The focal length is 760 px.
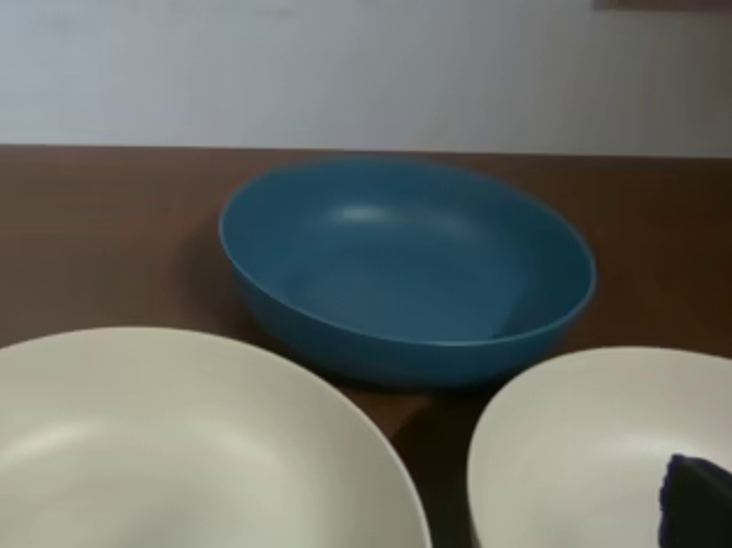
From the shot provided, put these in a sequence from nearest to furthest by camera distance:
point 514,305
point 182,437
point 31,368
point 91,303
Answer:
point 31,368 < point 182,437 < point 91,303 < point 514,305

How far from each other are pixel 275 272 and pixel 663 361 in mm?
210

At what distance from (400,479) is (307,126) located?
0.404 metres

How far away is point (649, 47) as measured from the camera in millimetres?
643

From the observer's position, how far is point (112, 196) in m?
0.520

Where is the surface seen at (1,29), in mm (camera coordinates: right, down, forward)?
(-274, -184, 526)

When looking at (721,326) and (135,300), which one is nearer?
(135,300)

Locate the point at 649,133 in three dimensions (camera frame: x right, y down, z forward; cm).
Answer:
(24.4, -12.4, 68.9)

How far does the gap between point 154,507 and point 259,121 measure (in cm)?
37.7

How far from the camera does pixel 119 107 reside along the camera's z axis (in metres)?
0.577

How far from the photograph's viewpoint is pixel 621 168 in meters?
0.670

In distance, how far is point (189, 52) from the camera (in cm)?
56.6

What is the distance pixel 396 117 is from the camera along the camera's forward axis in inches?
24.87

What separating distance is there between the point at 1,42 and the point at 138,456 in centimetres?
37.7

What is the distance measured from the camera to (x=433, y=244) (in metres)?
0.499

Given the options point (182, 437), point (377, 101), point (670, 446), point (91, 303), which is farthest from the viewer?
point (377, 101)

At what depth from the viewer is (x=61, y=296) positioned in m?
0.412

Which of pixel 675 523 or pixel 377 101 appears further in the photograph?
pixel 377 101

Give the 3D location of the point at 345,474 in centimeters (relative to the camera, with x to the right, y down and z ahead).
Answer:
(-0.9, 7.7, 29.7)

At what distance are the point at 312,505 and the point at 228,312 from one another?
0.478ft

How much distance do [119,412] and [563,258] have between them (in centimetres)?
25.6

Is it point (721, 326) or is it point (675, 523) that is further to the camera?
point (721, 326)

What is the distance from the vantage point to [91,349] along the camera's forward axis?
309mm
